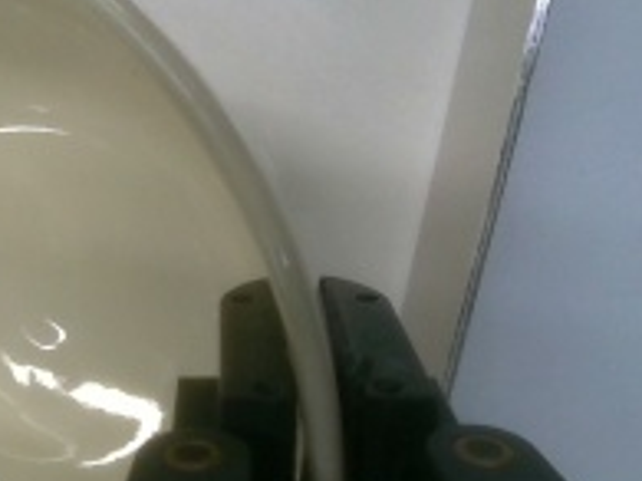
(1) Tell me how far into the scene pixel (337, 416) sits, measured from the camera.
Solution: around 7.8 centimeters
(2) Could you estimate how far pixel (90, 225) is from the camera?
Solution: around 13.2 centimeters
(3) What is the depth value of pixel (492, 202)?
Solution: around 14.0 centimeters
